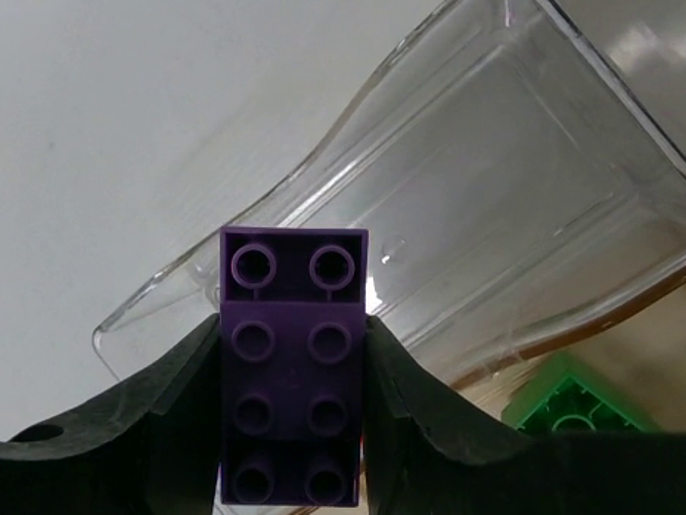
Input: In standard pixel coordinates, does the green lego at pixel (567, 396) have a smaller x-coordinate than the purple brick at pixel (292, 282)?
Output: no
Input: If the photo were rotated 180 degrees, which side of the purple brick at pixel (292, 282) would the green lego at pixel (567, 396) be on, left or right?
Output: left
